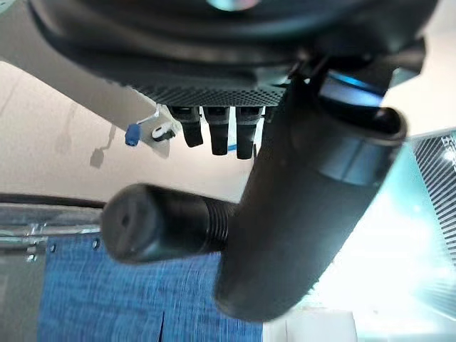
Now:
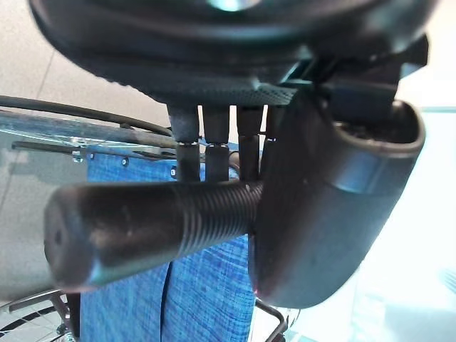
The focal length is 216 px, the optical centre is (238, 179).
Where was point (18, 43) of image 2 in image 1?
out of view
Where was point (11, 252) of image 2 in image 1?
out of view
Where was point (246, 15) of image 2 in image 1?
on the gripper
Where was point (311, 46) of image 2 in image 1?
on the gripper
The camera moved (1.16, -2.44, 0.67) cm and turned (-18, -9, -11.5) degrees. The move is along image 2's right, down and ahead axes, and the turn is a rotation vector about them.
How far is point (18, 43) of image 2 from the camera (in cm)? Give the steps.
In image 1: out of view, so can't triangulate
Depth ≈ 52.0 cm
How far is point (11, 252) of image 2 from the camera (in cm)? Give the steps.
In image 1: out of view, so can't triangulate
Depth ≈ 55.9 cm
